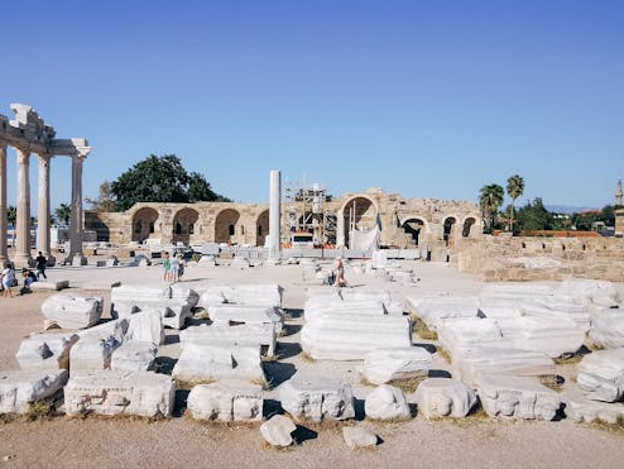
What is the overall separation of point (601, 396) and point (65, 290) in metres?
13.4

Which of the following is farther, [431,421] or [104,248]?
[104,248]

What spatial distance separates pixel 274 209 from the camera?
27030 millimetres

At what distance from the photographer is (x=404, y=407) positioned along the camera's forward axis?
6.18 metres

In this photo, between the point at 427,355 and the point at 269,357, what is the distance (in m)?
2.48

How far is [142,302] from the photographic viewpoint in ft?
34.5

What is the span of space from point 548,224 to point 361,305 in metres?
55.5

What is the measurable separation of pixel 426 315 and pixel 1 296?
35.9 feet

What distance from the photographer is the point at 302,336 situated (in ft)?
29.0

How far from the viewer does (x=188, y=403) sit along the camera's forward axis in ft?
19.7

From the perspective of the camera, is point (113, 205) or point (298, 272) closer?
point (298, 272)

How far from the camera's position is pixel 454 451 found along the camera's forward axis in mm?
5465

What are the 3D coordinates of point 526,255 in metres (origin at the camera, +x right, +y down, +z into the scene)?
(8.50, 0.82, 22.07)

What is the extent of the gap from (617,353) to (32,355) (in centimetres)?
804

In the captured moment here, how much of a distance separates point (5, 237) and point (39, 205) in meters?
4.26

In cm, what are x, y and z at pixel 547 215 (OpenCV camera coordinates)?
(2563, -218, 6034)

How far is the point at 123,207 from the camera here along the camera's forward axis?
50.2 metres

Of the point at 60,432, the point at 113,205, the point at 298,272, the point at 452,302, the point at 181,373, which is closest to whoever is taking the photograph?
the point at 60,432

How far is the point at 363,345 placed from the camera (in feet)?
27.7

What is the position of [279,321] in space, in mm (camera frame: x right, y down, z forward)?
(-631, 1640, 10131)

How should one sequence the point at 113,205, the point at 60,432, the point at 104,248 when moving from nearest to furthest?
the point at 60,432, the point at 104,248, the point at 113,205

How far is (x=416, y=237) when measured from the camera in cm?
4149

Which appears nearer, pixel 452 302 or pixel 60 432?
pixel 60 432
